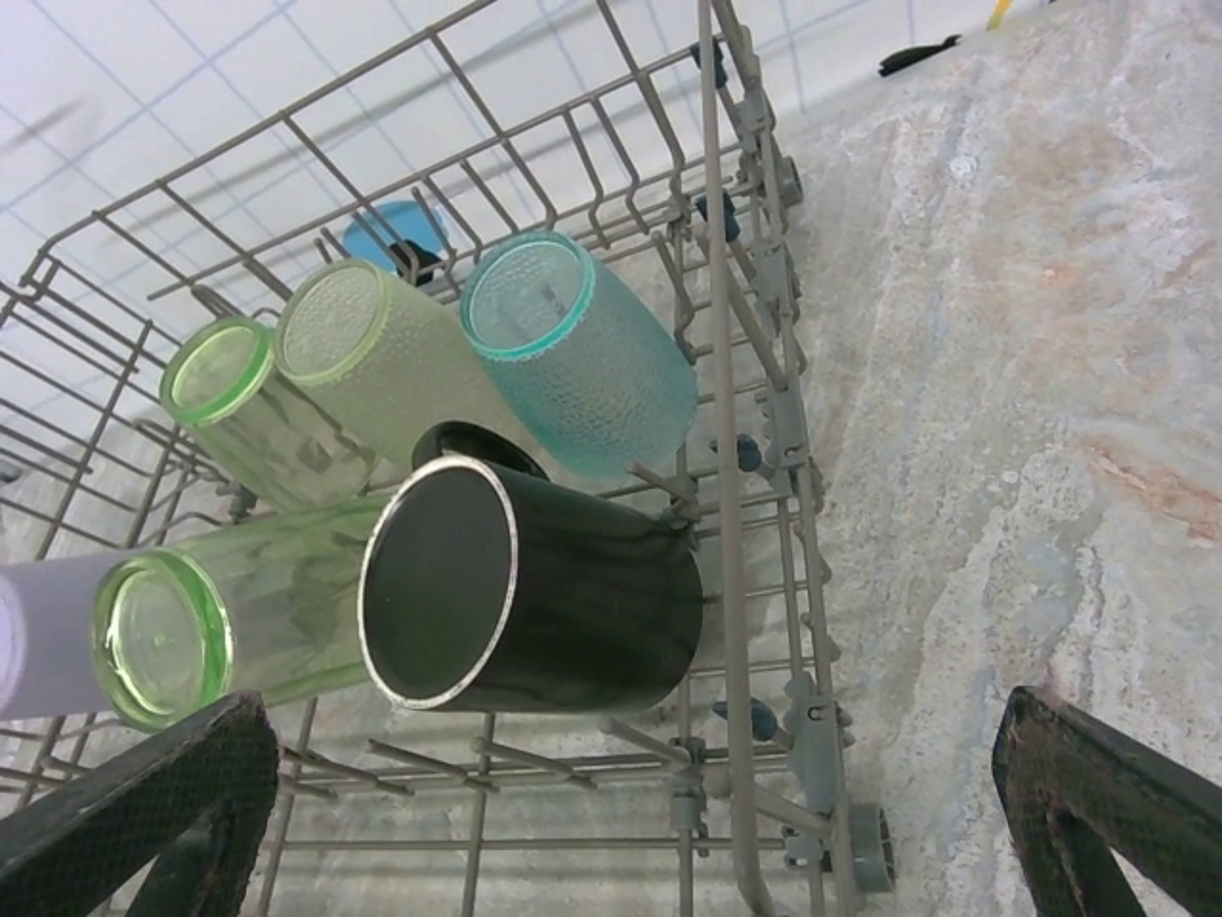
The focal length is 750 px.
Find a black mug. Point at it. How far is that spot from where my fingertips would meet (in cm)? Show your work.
Where the fingertips would meet: pixel (634, 732), depth ≈ 9.5 cm
Black mug: pixel (520, 593), depth ≈ 21.3 cm
Forward = object depth - fingertip depth = 21.3 - 9.5 = 11.8 cm
Right of the fingertips ≈ -3.0 cm
Down from the fingertips ≈ 0.3 cm
Distance = √(forward² + right² + down²) = √(11.8² + (-3.0)² + 0.3²) = 12.2 cm
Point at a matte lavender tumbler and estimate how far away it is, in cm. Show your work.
Position in the image: (48, 679)
Edges: (64, 558), (64, 713)
Size in the image = 713 - 558 = 155 px
Physical size ≈ 6.3 cm
Depth = focal length · physical size / size in the image = 750 · 6.3 / 155 = 30.5 cm
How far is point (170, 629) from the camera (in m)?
0.242
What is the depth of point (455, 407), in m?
0.322
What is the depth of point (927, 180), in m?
0.401
